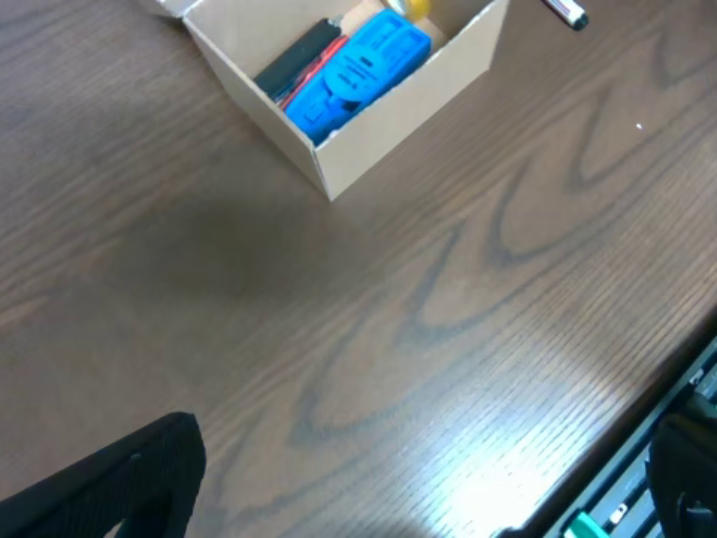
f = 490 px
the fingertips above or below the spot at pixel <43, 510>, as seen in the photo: Above.
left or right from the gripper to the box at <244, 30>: Left.
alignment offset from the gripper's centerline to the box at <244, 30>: 13.9 cm left, then 7.4 cm up.
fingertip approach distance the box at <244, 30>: 34.9 cm.
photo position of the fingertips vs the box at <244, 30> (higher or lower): Lower.
